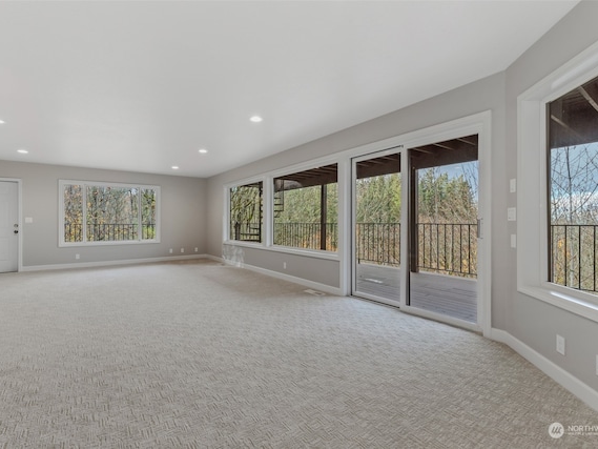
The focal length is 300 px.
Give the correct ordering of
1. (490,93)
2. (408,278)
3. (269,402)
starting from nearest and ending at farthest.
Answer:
(269,402) → (490,93) → (408,278)

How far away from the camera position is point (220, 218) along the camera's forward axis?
320 inches

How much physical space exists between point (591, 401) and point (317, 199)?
4.03 metres

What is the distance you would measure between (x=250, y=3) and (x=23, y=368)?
9.96ft

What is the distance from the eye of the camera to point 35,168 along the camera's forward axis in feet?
21.5

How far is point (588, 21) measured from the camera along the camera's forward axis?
189 cm

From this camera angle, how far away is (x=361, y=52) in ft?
7.95

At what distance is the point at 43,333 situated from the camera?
291 centimetres

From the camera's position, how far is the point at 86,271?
644 cm

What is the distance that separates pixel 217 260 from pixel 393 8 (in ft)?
23.8

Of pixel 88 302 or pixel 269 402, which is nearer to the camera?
pixel 269 402

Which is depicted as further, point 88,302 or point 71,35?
point 88,302

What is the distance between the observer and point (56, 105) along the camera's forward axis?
336 cm

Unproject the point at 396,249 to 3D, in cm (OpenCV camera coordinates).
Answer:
(170, 44, 537)

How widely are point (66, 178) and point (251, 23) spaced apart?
7015mm

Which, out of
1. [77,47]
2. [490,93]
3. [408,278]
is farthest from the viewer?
[408,278]

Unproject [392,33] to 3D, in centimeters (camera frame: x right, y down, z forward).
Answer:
(66, -136, 219)

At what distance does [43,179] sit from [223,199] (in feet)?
13.0

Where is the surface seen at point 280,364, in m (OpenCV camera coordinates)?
(-0.15, 1.08, 2.36)

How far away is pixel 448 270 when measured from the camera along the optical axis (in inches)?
159

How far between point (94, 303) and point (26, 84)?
106 inches

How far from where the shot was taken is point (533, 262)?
2.54 meters

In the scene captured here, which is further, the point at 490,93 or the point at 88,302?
the point at 88,302
